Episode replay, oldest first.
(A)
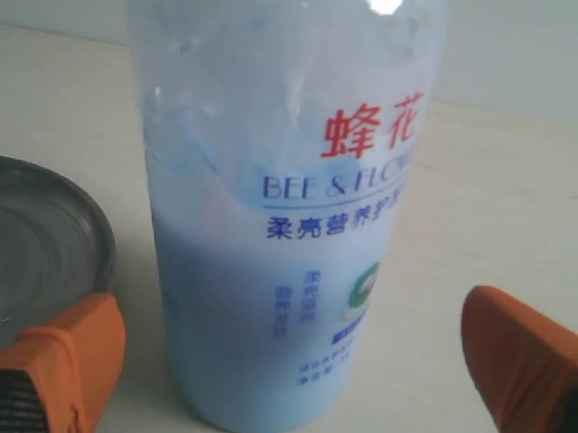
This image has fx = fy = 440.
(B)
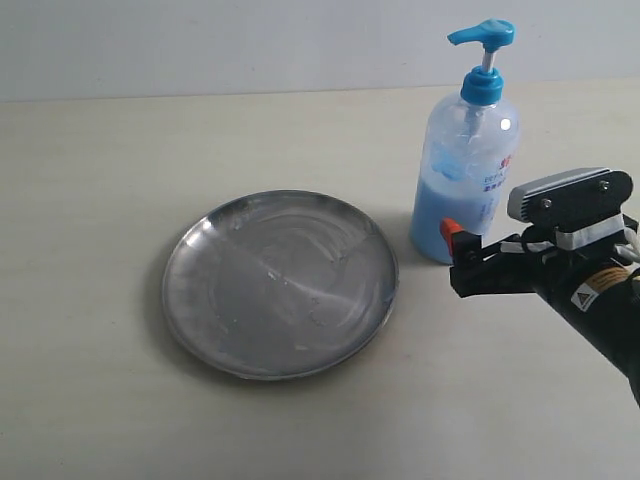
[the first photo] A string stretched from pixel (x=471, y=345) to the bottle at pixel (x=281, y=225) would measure 5.3 cm.
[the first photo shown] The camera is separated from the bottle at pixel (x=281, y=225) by 12.0 cm.
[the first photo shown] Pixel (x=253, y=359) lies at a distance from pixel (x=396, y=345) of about 10.4 cm.
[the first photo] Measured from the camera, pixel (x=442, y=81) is 45.2 cm away.
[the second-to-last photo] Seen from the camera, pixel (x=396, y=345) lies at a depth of 23.1 cm.
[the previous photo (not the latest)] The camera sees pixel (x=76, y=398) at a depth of 8.0 cm.
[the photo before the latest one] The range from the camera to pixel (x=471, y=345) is 9.7 cm.
